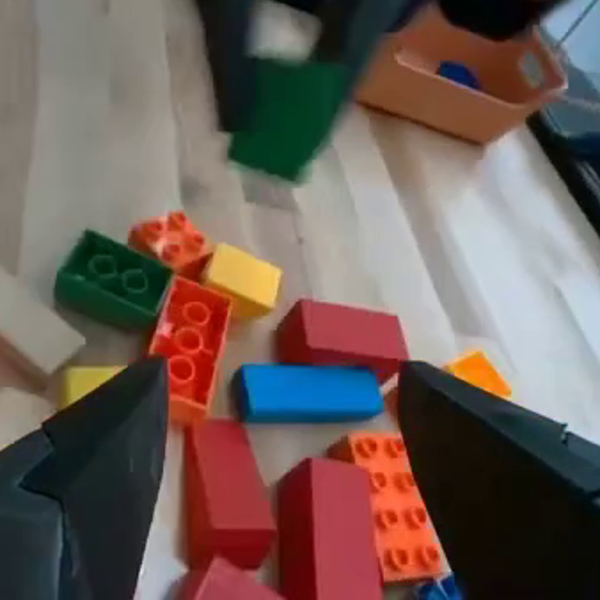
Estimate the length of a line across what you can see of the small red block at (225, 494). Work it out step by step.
Real span: about 3.2 cm
Edge pixels: (187, 495), (265, 493)
Span in the image = sqrt((265 - 187)^2 + (495 - 493)^2) = 78 px
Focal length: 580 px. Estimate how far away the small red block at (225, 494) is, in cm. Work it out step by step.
Depth = focal length * real span / span in the image = 580 * 3.2 / 78 = 23.8 cm
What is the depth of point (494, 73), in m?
0.57
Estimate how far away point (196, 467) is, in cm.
23.8
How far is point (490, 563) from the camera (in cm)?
7.6
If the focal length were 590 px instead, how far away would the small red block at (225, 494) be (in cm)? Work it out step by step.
Depth = focal length * real span / span in the image = 590 * 3.2 / 78 = 24.2 cm
